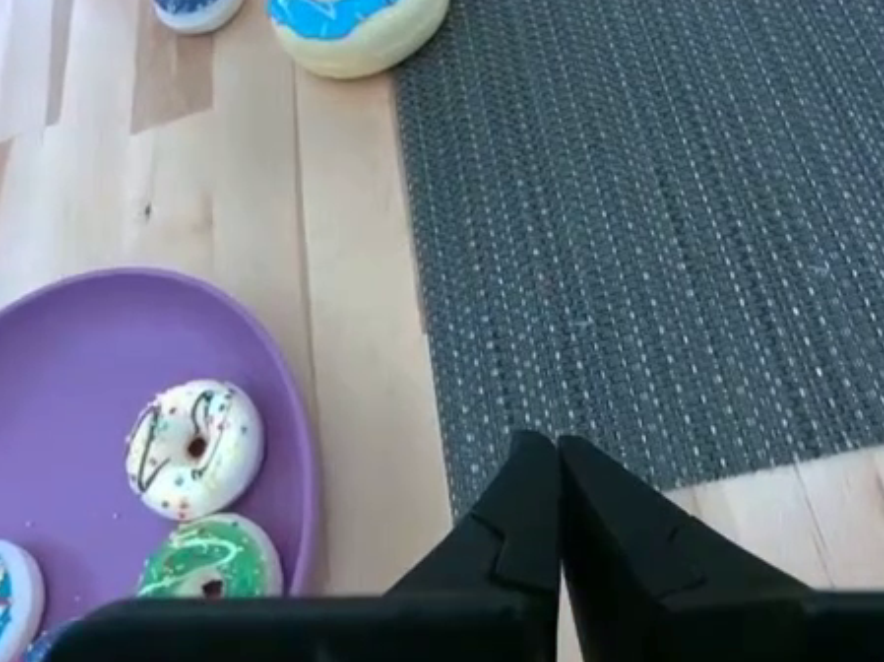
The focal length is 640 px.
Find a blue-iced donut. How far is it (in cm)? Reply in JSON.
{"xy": [355, 30], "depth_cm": 26.0}
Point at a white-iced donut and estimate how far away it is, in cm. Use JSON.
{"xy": [197, 440], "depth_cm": 21.7}
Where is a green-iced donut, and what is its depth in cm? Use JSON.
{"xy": [213, 562], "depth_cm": 19.5}
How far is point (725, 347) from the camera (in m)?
0.203
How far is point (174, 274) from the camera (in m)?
0.239
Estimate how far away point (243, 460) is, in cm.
21.2
